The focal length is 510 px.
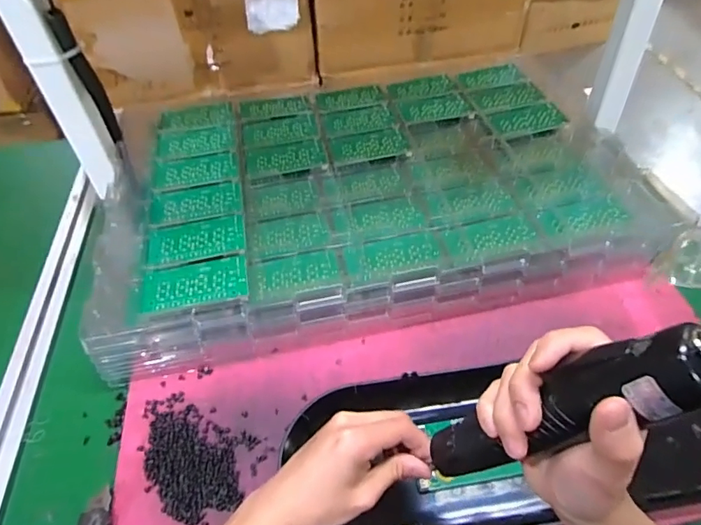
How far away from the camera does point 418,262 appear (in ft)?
1.845

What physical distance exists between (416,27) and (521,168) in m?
0.707

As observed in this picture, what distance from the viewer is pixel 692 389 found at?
210 millimetres

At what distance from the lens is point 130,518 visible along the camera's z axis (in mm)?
448

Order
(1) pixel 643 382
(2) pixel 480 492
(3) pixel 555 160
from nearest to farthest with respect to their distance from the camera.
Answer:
(1) pixel 643 382
(2) pixel 480 492
(3) pixel 555 160

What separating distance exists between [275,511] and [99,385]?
28.0cm

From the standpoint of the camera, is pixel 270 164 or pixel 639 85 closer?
pixel 270 164

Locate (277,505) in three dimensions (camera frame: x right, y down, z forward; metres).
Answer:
(-0.052, 0.176, 0.367)

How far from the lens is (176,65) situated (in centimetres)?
120.4

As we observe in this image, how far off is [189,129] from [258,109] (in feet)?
0.348

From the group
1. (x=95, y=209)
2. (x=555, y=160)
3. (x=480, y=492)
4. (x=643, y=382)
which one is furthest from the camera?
(x=95, y=209)

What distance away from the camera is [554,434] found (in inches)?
10.71

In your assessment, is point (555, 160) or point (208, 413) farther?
point (555, 160)

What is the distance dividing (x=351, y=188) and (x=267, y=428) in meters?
0.312

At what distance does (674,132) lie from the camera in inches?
86.91

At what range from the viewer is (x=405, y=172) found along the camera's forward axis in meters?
0.678

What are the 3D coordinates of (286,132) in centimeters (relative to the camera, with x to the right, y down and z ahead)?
(-9.1, -18.8, 74.3)

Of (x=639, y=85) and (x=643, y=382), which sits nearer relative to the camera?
(x=643, y=382)

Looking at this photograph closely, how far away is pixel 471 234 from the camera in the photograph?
0.587 m

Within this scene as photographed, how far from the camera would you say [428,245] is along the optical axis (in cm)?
58.0

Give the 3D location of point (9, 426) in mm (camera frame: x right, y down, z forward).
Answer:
(-350, 169, 535)

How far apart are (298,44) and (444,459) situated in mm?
1096

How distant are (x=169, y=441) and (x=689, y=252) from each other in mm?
455
